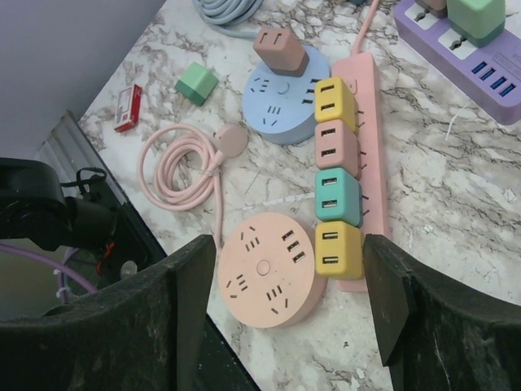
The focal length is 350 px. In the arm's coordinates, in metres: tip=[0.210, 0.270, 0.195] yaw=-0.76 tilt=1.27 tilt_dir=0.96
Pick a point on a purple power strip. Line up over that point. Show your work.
Purple power strip: pixel (503, 73)
Going straight down, the gripper lands at: (391, 285)
Error right in the image ≈ 0.114 m
Error up in the image ≈ 0.153 m
Image right, in the arm's axes = (cos(yaw), sin(yaw)) = (cos(-0.76), sin(-0.76)) = (0.725, -0.689)
Image up, in the arm's axes = (-sin(yaw), cos(yaw)) = (0.689, 0.725)
Move = error right × image right + error up × image up = 0.114 × (0.725, -0.689) + 0.153 × (0.689, 0.725) = (0.188, 0.032) m
Target = tip + move = (0.210, 0.270) + (0.188, 0.032) = (0.398, 0.302) m
Distance to move = √(0.188² + 0.032²) = 0.191 m
Lined up already (within 0.02 m)? 0.191 ≥ 0.02, so no
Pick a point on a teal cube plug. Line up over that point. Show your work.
Teal cube plug: pixel (196, 83)
Going straight down, the gripper lands at: (391, 285)
Error right in the image ≈ -0.219 m
Error up in the image ≈ 0.265 m
Image right, in the arm's axes = (cos(yaw), sin(yaw)) = (cos(-0.76), sin(-0.76)) = (0.725, -0.689)
Image up, in the arm's axes = (-sin(yaw), cos(yaw)) = (0.689, 0.725)
Move = error right × image right + error up × image up = -0.219 × (0.725, -0.689) + 0.265 × (0.689, 0.725) = (0.024, 0.343) m
Target = tip + move = (0.210, 0.270) + (0.024, 0.343) = (0.234, 0.613) m
Distance to move = √(0.024² + 0.343²) = 0.344 m
Lined up already (within 0.02 m)? 0.344 ≥ 0.02, so no
